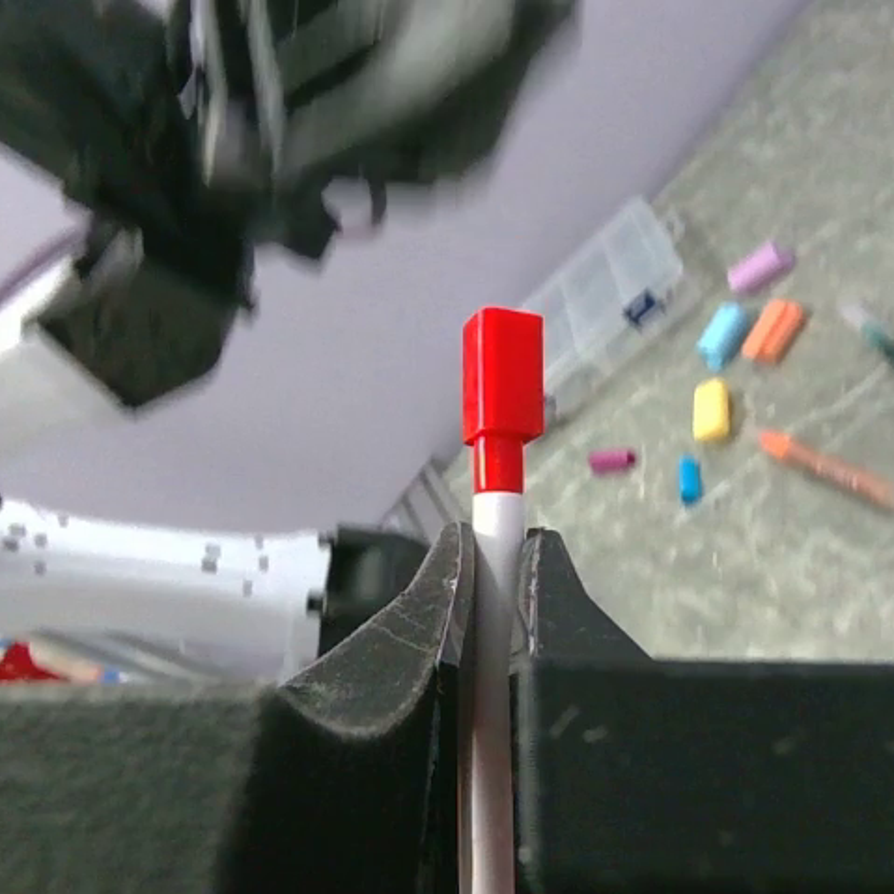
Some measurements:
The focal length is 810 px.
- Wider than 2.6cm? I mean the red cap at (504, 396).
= Nope
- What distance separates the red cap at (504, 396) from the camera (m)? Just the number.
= 0.143
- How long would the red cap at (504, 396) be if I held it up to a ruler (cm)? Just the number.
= 3.3
